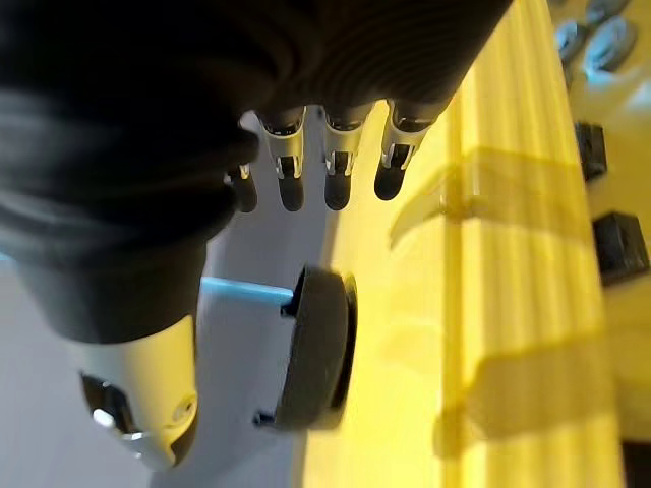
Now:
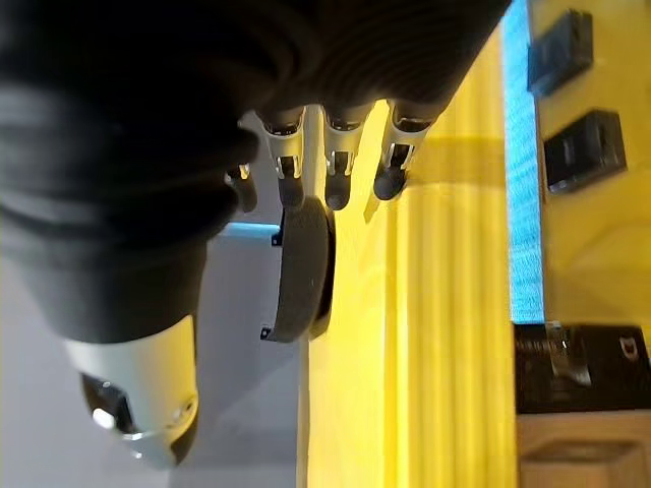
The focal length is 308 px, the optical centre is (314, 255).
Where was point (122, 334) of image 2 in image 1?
on the gripper
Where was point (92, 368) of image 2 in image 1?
on the gripper
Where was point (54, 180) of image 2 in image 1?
on the gripper
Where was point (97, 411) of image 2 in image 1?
on the gripper
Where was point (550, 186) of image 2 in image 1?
hidden
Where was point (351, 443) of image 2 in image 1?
out of view
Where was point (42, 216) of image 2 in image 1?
on the gripper
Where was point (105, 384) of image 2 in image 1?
on the gripper
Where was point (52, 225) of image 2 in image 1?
on the gripper
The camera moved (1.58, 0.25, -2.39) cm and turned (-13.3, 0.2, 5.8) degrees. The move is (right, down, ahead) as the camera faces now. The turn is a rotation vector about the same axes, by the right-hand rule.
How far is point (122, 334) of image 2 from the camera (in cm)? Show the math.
Match in image 1: it moves with the camera, so can't triangulate
Depth ≈ 6.8 cm
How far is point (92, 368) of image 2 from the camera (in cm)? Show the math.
Match in image 1: it moves with the camera, so can't triangulate
Depth ≈ 7.4 cm
